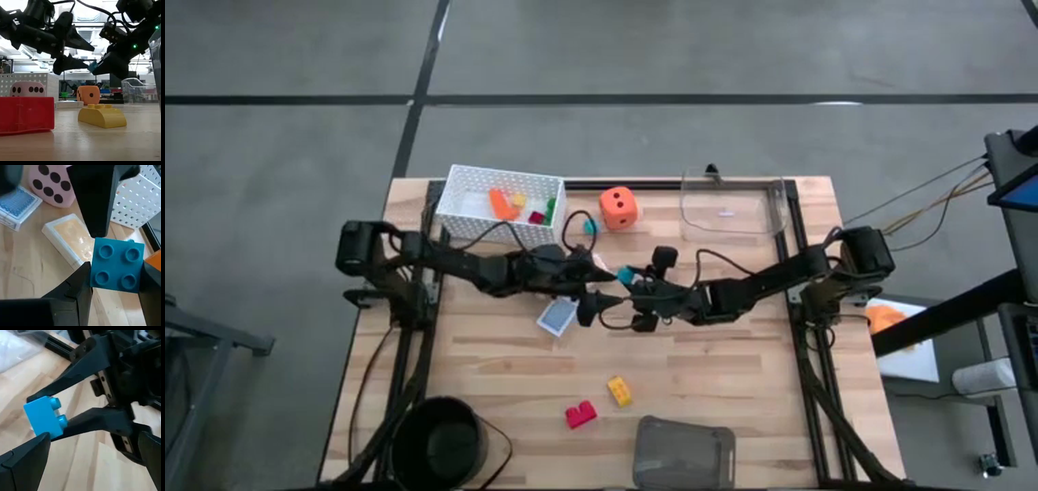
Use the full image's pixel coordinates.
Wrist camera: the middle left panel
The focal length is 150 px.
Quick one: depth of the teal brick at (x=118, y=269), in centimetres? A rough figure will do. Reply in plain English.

From where the picture was taken, the teal brick at (x=118, y=269) is about 9 centimetres away.

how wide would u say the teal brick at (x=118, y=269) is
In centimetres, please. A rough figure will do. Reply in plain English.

The span of the teal brick at (x=118, y=269) from edge to edge is 3 centimetres.

